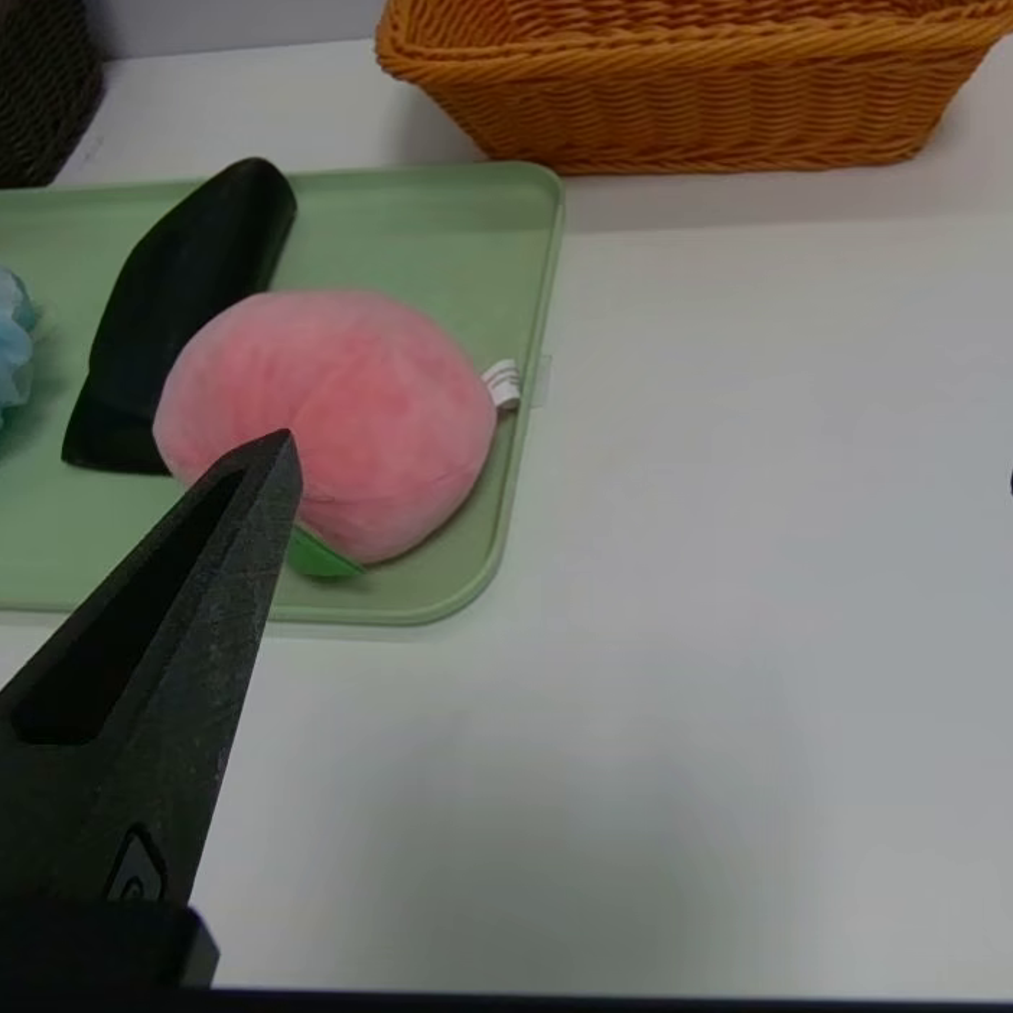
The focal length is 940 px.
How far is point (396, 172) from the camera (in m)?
0.488
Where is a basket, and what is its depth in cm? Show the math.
Location: (601, 72)
Endpoints: (388, 73), (971, 73)
Size in pixels = 971 - 388 = 583 px
True size ≈ 25.1 cm
Distance from the camera = focal length · true size / size in pixels = 940 · 25.1 / 583 = 40.5 cm
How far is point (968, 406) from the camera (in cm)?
36.5
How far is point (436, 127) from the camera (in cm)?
52.7
